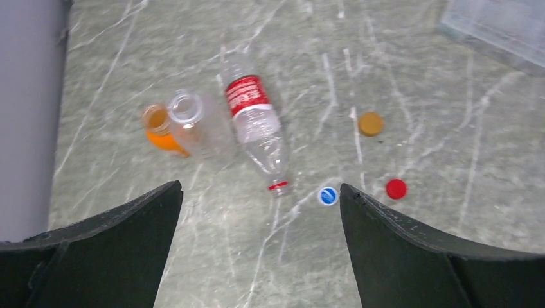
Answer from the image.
Operator: For the next grasp on the orange bottle at pixel x=155, y=121, shift left or shift right?
[1] left
[2] right
Robot: [1] left
Operator: By how much should the gripper move forward to bring its tips level with the red round plastic cap at pixel x=396, y=187?
[1] 151 centimeters
[2] 33 centimeters
[3] 71 centimeters
[4] 16 centimeters
Robot: [4] 16 centimeters
Operator: How far is the orange bottle at pixel x=155, y=121 from where the picture was taken?
[1] 37 centimeters
[2] 25 centimeters
Robot: [1] 37 centimeters
Operator: Tell me if the red round plastic cap at pixel x=396, y=187 is further right than the fingers.
[1] No
[2] Yes
Robot: [2] Yes
